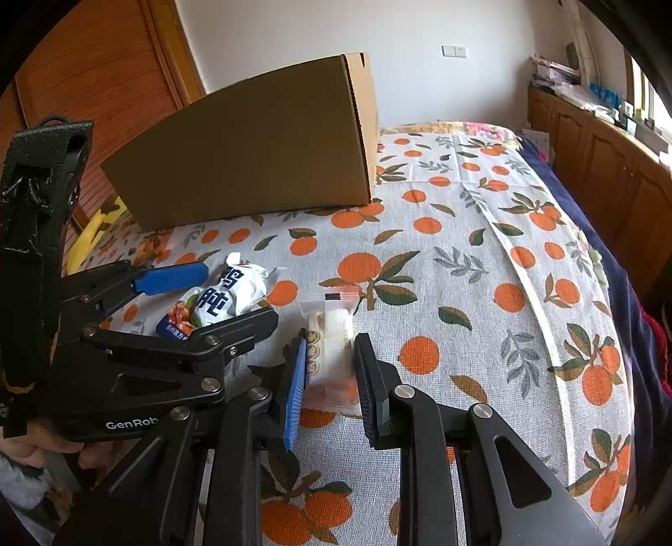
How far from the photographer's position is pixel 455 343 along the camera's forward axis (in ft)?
0.379

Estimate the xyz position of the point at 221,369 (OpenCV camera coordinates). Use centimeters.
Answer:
(-4.3, 3.7, 9.4)

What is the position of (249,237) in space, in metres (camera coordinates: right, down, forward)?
(-0.068, -0.035, 0.213)

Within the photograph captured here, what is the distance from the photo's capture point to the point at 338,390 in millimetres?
108

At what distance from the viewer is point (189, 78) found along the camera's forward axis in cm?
133.1

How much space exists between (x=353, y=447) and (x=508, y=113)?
223.3cm

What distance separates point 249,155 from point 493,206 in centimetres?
20.1

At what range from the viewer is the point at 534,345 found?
10.0cm

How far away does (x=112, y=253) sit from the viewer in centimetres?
28.5

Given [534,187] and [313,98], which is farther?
[534,187]

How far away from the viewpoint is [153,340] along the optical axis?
89mm

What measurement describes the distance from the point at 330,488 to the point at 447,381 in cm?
7.2

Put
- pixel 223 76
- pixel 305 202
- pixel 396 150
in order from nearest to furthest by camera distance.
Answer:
pixel 305 202 → pixel 396 150 → pixel 223 76

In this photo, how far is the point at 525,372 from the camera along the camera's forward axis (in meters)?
0.094

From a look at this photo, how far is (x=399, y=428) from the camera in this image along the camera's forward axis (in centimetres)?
6.7

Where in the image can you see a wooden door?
(93, 93)

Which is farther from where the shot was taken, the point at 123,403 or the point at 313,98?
the point at 313,98

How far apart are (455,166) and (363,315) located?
0.638ft
